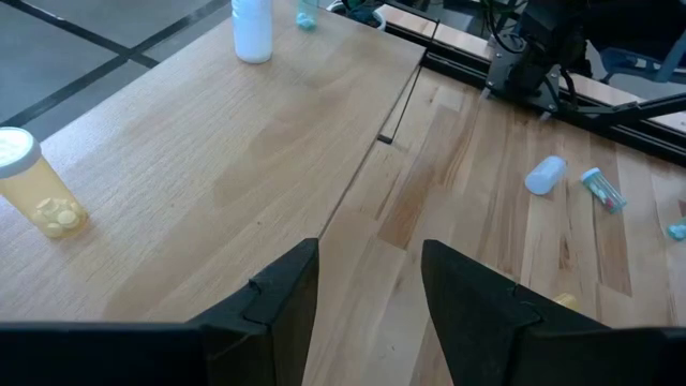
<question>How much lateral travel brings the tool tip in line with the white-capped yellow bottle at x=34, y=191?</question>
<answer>Left 16.1 centimeters</answer>
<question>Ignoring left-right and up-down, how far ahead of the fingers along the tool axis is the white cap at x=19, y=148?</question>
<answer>5.4 centimeters</answer>
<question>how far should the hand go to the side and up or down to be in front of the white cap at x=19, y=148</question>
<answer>Left 15.5 centimeters; up 2.3 centimeters</answer>
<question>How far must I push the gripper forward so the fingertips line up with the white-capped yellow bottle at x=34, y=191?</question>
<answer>6.0 centimeters</answer>
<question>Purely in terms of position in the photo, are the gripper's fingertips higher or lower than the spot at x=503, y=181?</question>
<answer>Lower</answer>
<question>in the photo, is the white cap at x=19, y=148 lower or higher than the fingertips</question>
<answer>Higher</answer>
